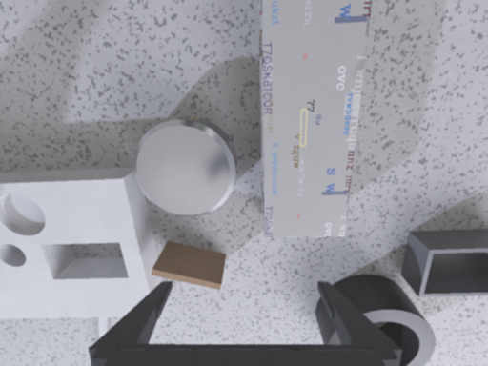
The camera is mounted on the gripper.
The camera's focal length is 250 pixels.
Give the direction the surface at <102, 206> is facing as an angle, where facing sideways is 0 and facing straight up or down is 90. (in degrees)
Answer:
approx. 90°
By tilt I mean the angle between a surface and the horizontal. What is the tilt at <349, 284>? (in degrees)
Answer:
approx. 90°
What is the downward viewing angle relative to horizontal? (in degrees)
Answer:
approx. 69°
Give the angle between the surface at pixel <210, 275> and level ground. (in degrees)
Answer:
approx. 89°
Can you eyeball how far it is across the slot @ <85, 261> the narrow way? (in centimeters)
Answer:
approx. 4.1 cm
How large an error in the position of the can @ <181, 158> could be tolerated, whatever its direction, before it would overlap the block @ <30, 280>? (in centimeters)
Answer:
approx. 1.0 cm
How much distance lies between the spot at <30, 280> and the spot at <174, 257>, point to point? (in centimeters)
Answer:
approx. 14.8 cm
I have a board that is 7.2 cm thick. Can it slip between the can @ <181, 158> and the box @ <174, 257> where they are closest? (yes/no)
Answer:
no
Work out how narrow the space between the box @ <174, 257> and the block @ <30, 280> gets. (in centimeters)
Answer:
approx. 1.2 cm
